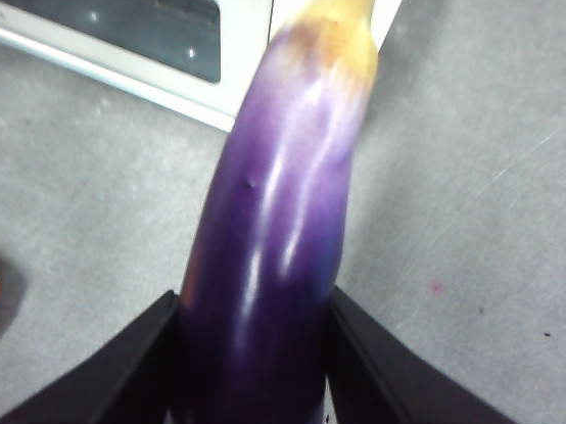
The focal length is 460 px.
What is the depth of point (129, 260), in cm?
36.8
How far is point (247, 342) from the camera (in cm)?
8.8
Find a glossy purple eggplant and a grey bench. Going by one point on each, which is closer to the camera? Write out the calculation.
Glossy purple eggplant: pixel (271, 255), depth ≈ 8.8 cm
Grey bench: pixel (64, 152), depth ≈ 40.3 cm
Comparison: 8.8 < 40.3
Closer: glossy purple eggplant
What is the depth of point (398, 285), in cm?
37.2
